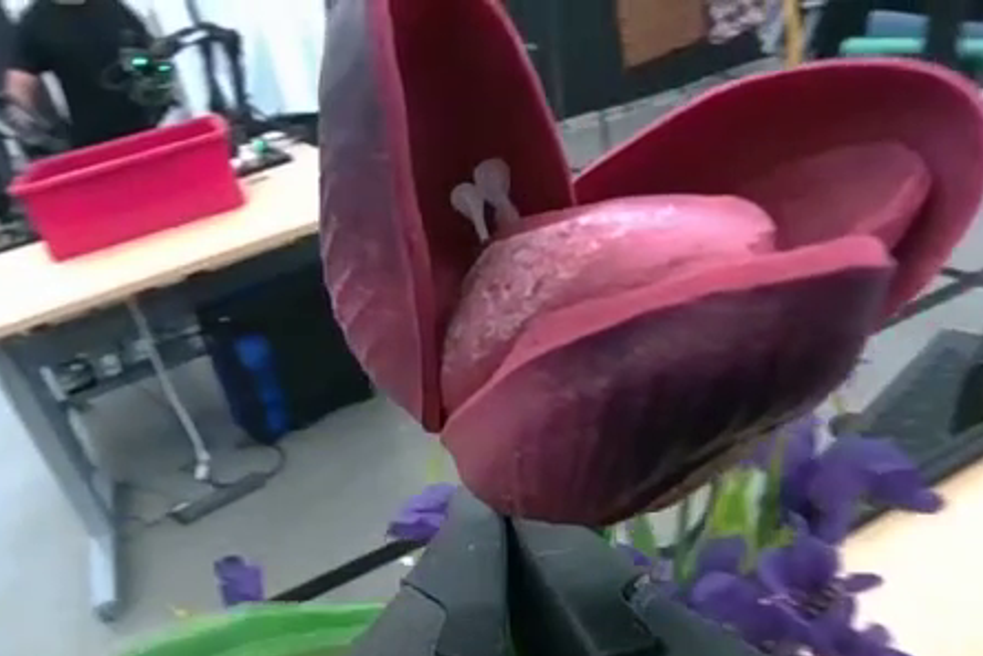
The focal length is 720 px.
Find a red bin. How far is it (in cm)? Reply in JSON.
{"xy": [131, 182], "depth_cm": 175.6}
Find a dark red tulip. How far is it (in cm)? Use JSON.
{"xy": [643, 246], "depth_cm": 7.0}
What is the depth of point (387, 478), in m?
2.26
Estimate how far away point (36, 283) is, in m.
1.72
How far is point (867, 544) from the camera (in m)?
0.57
